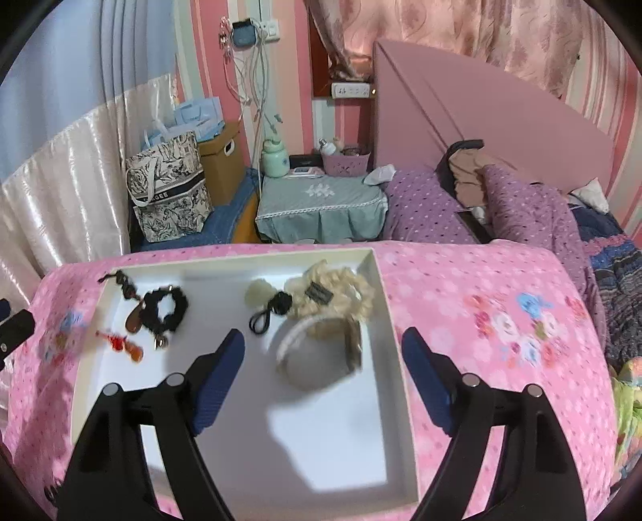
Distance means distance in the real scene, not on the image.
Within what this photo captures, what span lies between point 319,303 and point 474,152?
0.969 m

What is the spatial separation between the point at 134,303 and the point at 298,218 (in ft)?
2.113

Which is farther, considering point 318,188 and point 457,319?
point 318,188

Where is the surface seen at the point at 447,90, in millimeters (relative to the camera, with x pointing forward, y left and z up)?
(678, -481, 659)

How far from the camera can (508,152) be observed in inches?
31.76

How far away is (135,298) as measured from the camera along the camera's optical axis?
0.244 meters

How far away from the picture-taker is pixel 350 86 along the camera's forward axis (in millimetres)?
751

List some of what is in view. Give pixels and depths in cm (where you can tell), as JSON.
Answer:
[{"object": "cream scrunchie", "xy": [341, 296], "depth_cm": 21.6}, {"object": "small black hair tie", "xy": [274, 307]}, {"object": "cream pompom", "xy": [259, 292], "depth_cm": 24.7}, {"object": "tray", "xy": [321, 441], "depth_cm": 16.2}, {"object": "white headband", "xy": [316, 353], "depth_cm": 21.2}, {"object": "purple dotted quilt", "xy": [521, 216], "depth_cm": 55.6}]

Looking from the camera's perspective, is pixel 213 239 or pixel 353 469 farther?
pixel 213 239

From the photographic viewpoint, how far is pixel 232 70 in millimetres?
695

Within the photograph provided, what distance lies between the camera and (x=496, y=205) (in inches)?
25.16

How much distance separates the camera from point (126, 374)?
18.6 cm

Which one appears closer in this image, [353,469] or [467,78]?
[353,469]

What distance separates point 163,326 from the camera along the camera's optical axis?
0.214 m

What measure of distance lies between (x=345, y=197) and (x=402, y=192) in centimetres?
20.4

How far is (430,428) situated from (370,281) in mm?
152

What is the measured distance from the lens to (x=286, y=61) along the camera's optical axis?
691 mm

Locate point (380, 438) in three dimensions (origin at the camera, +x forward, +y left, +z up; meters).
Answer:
(0.160, -0.048, -0.143)
